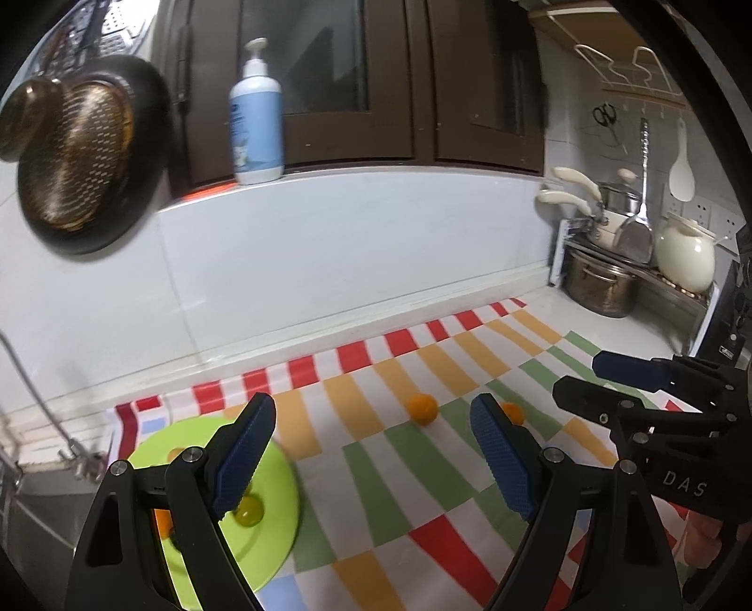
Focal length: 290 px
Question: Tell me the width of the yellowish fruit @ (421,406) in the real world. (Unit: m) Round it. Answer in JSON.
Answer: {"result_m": 0.03}

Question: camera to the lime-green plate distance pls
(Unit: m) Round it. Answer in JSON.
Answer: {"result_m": 0.17}

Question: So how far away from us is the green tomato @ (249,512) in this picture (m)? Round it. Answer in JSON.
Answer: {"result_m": 0.18}

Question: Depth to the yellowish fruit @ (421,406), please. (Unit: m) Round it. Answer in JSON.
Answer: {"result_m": 0.29}

